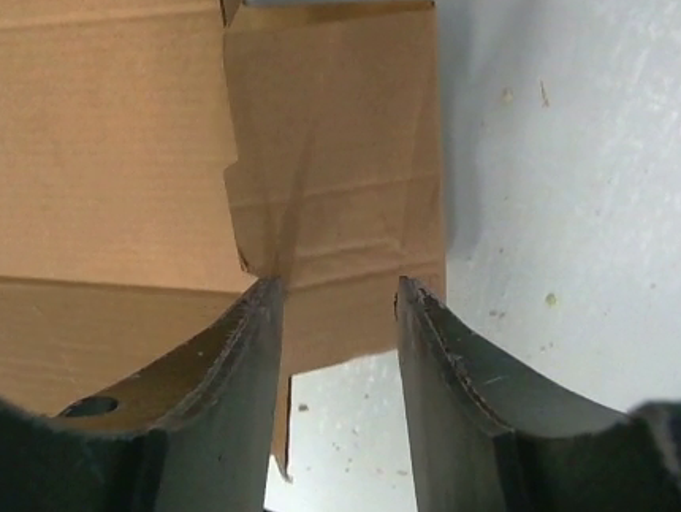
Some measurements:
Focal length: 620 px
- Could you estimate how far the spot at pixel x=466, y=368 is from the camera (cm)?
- 9.0 cm
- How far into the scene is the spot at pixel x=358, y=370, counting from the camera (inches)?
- 8.6 in
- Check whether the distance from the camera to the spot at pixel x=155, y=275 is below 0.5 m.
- Yep
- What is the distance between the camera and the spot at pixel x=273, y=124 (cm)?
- 15.3 cm
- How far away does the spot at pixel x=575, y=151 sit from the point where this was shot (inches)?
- 6.1 in
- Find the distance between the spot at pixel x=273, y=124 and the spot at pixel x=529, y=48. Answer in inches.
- 2.6 in
